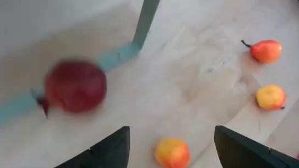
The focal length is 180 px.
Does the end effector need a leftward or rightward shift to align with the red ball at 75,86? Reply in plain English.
For alignment with the red ball at 75,86, the direction of travel is left.

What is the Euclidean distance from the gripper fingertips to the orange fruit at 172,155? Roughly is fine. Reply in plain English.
The gap from the gripper tips to the orange fruit at 172,155 is around 48 mm.

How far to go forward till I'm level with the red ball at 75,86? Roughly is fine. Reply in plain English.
Counting only the direction the gripper points, the red ball at 75,86 is ahead of the jaw tips by 26 mm.

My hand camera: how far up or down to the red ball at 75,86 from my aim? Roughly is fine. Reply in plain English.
In the wrist camera image, the vertical offset of the red ball at 75,86 from the gripper's pointing line is 22 mm up.

